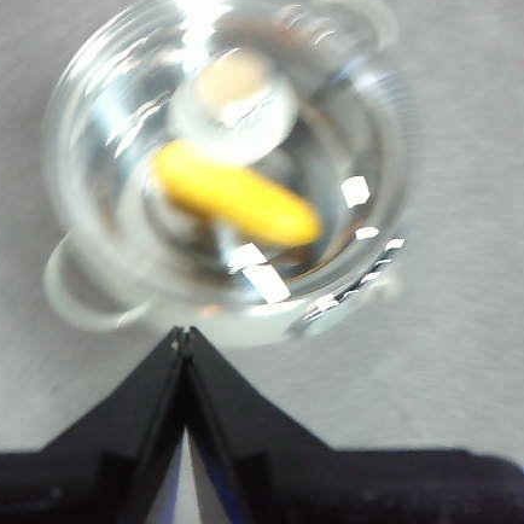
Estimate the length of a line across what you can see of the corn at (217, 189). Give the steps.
Physical size ≈ 13.5 cm
Opposite edges: (153, 161), (320, 234)
Apparent size = sqrt((320 - 153)^2 + (234 - 161)^2) = 182 px
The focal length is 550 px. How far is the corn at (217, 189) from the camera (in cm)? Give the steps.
Distance from the camera = focal length * physical size / apparent size = 550 * 13.5 / 182 = 40.8 cm
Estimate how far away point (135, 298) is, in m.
0.34
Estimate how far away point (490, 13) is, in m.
0.54
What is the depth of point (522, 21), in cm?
53.4
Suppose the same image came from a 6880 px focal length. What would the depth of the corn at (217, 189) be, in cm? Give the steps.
Distance from the camera = focal length * physical size / apparent size = 6880 * 13.5 / 182 = 510.3 cm
